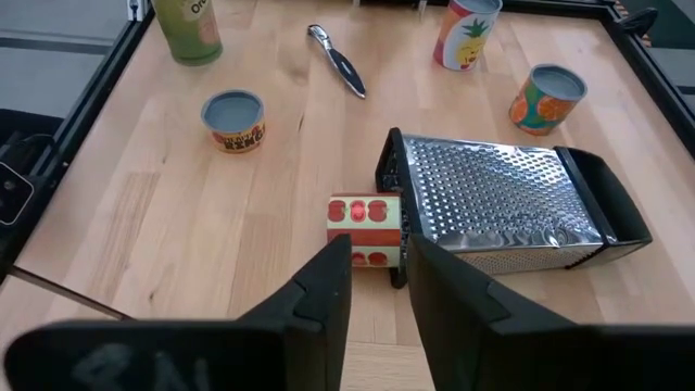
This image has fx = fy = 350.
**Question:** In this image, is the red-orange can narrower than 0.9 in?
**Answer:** no

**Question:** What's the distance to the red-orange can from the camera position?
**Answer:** 10.8 in

